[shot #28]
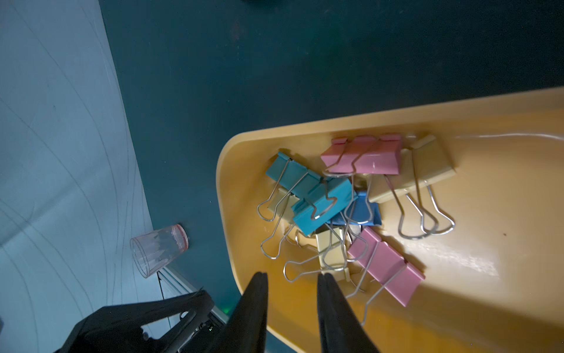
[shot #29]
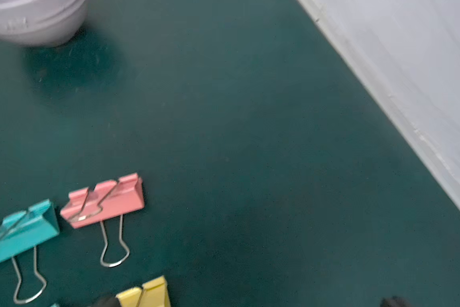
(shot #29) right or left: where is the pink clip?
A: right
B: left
B
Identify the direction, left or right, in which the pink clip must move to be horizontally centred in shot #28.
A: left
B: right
A
